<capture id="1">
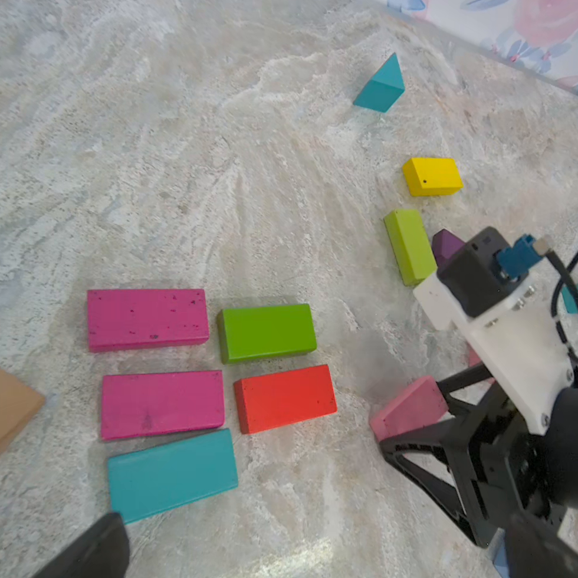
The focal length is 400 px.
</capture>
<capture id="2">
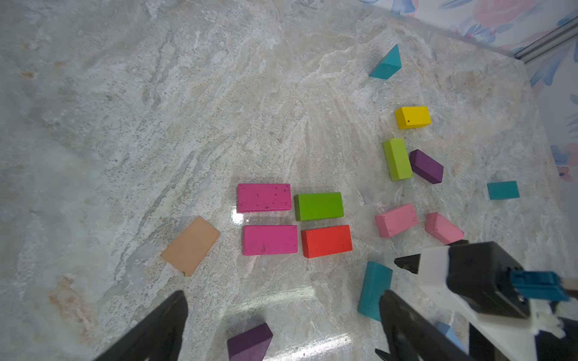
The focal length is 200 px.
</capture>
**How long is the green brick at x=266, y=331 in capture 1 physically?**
6.2 cm

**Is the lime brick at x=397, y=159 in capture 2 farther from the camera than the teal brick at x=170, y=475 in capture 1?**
yes

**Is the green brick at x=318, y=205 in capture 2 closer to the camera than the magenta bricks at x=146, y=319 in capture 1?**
no

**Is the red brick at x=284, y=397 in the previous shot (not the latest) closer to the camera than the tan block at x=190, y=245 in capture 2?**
no

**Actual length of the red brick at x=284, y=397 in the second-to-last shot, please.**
6.2 cm

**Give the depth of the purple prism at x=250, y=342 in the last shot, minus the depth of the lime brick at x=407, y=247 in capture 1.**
-14.0 cm

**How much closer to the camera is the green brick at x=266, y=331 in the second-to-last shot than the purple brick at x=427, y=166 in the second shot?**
7.7 cm

